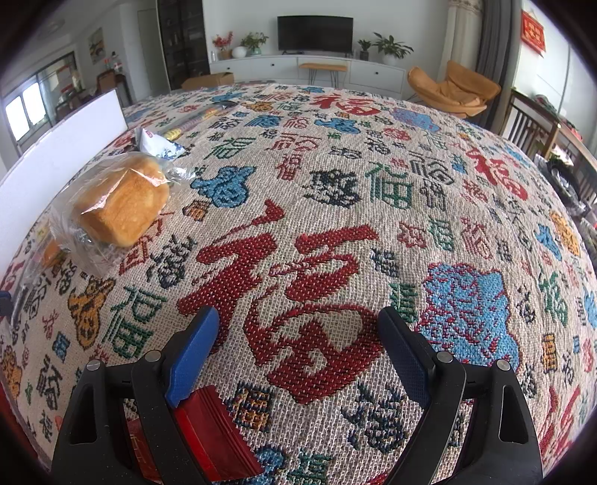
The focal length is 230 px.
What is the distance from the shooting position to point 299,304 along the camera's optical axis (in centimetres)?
12.3

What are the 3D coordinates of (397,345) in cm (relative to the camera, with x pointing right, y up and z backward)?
(4.4, -4.2, -8.5)

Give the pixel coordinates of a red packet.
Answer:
[216,428]

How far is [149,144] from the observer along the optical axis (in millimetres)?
189

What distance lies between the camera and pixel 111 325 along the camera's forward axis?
107 mm

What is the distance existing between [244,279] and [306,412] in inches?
3.22

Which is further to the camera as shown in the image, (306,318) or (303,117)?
(303,117)

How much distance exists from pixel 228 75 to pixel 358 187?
114.98 inches

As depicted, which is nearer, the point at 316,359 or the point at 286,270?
the point at 316,359

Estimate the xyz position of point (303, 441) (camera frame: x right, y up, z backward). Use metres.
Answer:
(0.004, -0.089, -0.077)

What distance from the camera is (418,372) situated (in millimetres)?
64

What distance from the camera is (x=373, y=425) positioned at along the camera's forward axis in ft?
0.26

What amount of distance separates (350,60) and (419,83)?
1025mm

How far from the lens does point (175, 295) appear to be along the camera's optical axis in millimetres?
125

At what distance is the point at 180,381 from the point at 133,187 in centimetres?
13.6

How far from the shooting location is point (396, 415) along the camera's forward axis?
0.08m

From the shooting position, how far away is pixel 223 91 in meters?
0.42
